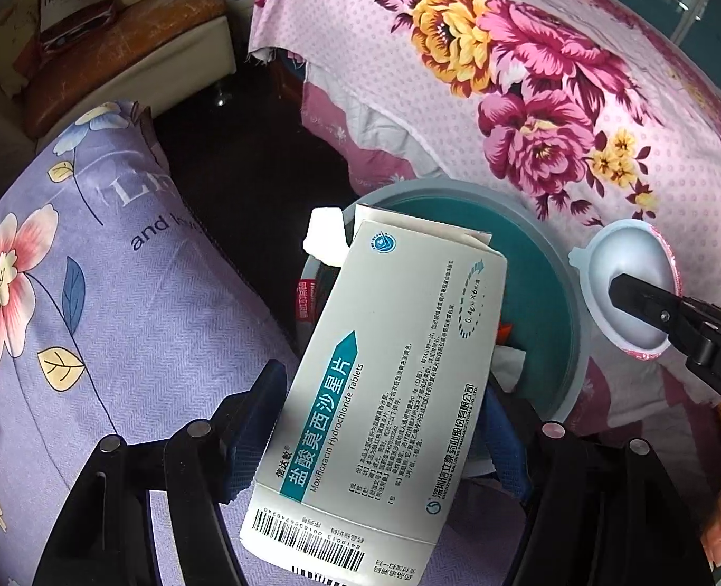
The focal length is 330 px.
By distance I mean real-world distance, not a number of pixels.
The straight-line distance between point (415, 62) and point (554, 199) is 0.212 m.
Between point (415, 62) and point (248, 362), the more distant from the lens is point (415, 62).
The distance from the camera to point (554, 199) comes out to 0.271 m.
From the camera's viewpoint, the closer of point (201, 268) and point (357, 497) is point (357, 497).
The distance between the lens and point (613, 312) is 0.134 m.
